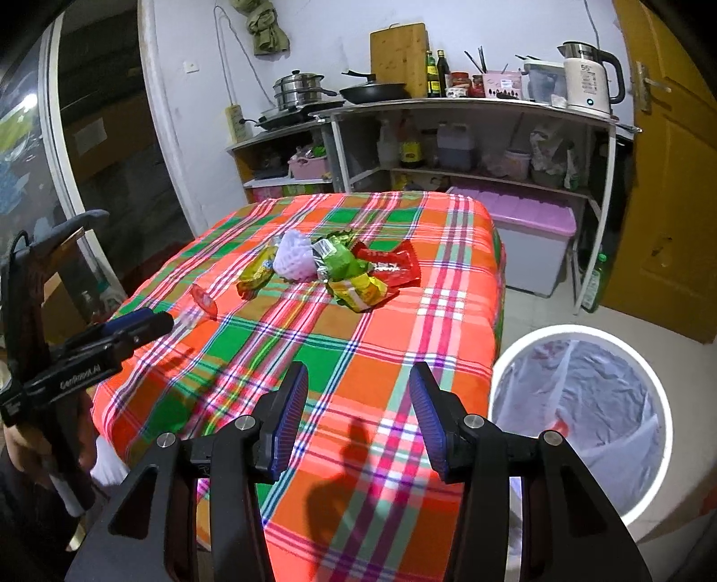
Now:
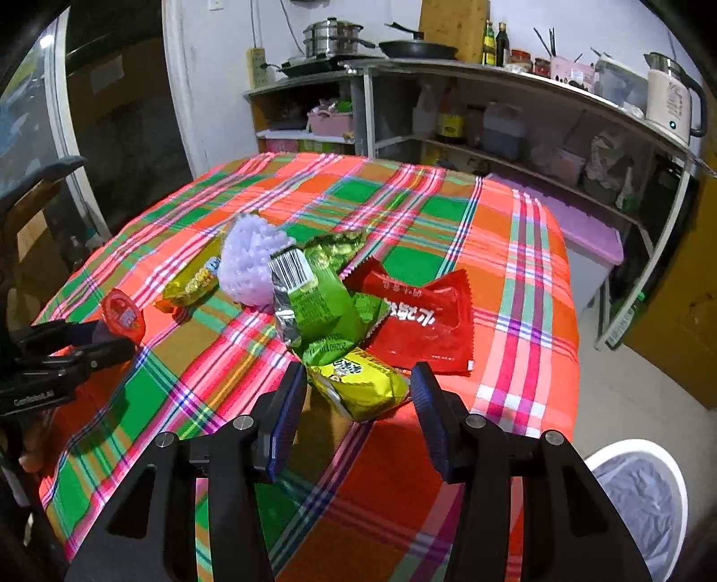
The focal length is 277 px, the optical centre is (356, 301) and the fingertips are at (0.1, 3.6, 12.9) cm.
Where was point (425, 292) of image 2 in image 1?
[390, 253]
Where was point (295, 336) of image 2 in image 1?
[328, 279]
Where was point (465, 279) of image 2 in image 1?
[412, 248]
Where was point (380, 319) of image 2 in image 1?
[369, 270]
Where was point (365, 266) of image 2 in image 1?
[357, 246]
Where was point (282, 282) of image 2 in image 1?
[319, 254]
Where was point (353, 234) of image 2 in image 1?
[348, 230]
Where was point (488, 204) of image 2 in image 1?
[431, 208]
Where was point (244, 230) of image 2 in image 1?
[289, 236]
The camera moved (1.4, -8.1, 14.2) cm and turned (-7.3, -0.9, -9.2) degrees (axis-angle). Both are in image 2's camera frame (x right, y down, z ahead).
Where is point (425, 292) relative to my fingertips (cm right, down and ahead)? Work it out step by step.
Same point in image 1: (390, 253)
Lens distortion: small
With the camera's turn undone = (390, 253) rotated by (7.3, 0.9, 9.2) degrees = (406, 222)
Shift in y = 222 - 292 = -70 px
Pixels from centre = 222 - 301 = -79 px
Depth = (focal length * move down - pixels from centre * move ahead) / shift = (277 * (-8.1) - (-79) * 14.2) / (-70) = (-2243.7 - (-1121.8)) / (-70) = -1121.9 / (-70) = 16.0 cm
Right of the camera = (x - centre x) * depth / focal length = (425 - 356) * 16.0 / 277 = 4.0 cm
Down from the camera = (y - centre y) * depth / focal length = (292 - 301) * 16.0 / 277 = -0.5 cm
Offset = (right, down, depth) - fingertips = (4.0, -0.5, 16.0) - (0.1, 3.6, 12.9) = (3.9, -4.1, 3.1) cm
If I closed now, would that point be between the fingertips? no
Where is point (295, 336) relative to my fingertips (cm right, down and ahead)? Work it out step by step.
Same point in image 1: (328, 279)
Lens distortion: small
With the camera's turn undone = (328, 279) rotated by (7.3, 0.9, 9.2) degrees = (339, 239)
Shift in y = 239 - 336 = -97 px
Pixels from centre = 239 - 301 = -62 px
Depth = (focal length * move down - pixels from centre * move ahead) / shift = (277 * (-8.1) - (-62) * 14.2) / (-97) = (-2243.7 - (-880.4)) / (-97) = -1363.3 / (-97) = 14.1 cm
Right of the camera ~ -3.2 cm
Down from the camera ~ 1.9 cm
Offset = (right, down, depth) - fingertips = (-3.2, 1.9, 14.1) - (0.1, 3.6, 12.9) = (-3.3, -1.7, 1.2) cm
If I closed now, would that point be between the fingertips? no
